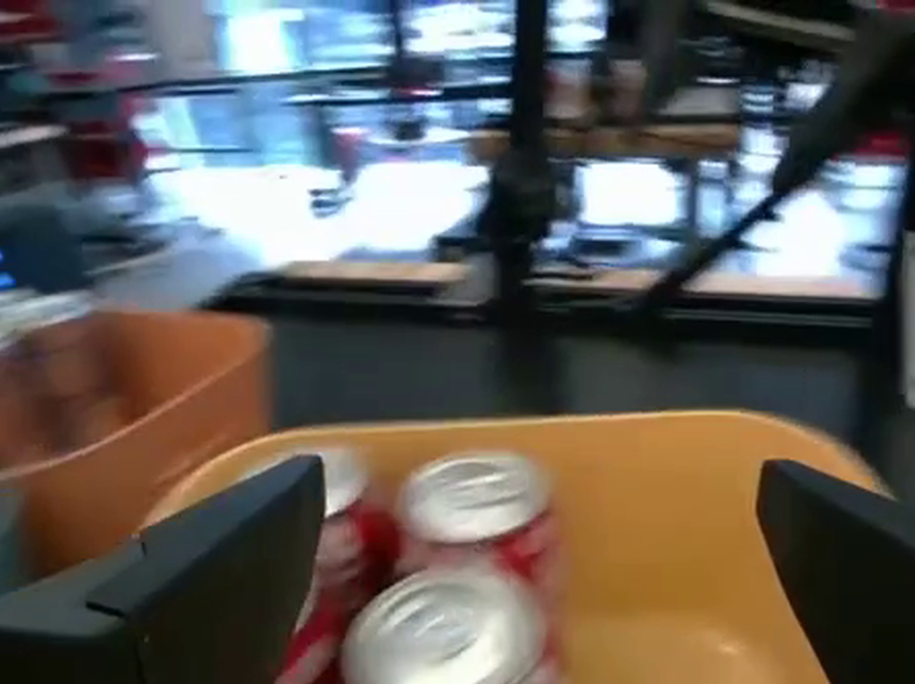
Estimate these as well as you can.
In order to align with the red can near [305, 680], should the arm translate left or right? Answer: left
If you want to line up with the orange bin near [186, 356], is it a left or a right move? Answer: left
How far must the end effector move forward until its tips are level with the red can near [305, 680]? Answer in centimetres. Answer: 10.2
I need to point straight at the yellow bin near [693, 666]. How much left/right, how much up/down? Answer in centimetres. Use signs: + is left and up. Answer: [-9.0, -18.4]
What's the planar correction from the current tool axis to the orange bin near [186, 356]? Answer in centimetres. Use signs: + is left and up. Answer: [22.2, -9.2]
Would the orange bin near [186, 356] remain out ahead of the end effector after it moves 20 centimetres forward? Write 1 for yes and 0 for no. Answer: 1
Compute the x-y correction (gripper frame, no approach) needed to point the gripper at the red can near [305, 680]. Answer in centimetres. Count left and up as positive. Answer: [7.9, -14.2]
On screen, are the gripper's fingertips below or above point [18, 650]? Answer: above
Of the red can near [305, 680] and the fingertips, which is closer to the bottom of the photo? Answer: the red can near [305, 680]
